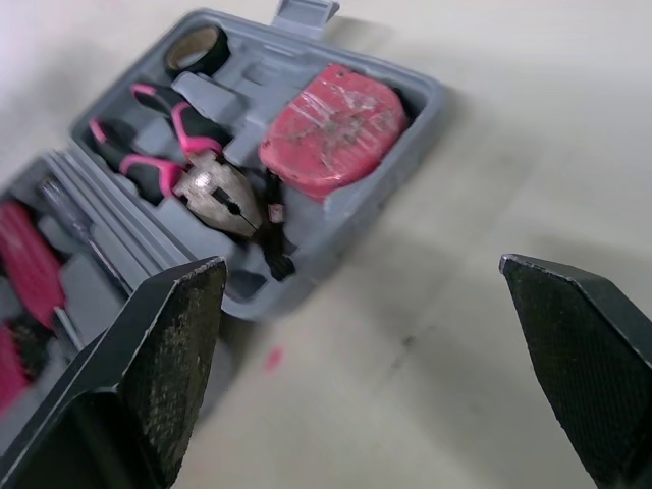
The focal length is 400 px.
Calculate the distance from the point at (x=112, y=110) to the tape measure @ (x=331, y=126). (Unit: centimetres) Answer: Looks like 15.1 cm.
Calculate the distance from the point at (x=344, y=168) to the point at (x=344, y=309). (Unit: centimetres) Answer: Looks like 5.1 cm.
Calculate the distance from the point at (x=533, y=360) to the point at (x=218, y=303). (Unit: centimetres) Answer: Looks like 7.2 cm.
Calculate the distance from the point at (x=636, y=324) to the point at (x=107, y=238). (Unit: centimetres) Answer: Looks like 19.9 cm.
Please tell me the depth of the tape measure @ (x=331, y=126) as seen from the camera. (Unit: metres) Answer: Around 0.159 m.
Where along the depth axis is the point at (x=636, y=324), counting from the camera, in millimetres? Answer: I'd estimate 63 mm.
